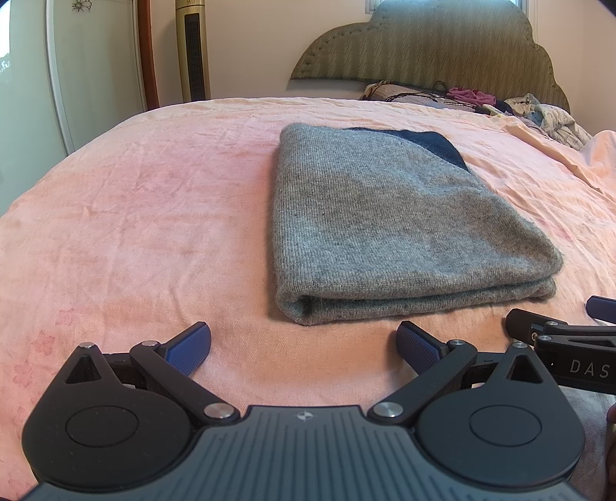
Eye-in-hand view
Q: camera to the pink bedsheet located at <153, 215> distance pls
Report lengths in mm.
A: 225
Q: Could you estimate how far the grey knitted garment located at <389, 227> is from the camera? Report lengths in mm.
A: 184
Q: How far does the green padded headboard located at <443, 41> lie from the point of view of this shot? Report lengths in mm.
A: 1072
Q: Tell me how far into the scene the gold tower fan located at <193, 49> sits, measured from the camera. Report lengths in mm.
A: 932
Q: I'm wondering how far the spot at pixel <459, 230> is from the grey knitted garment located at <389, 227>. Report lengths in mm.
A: 55
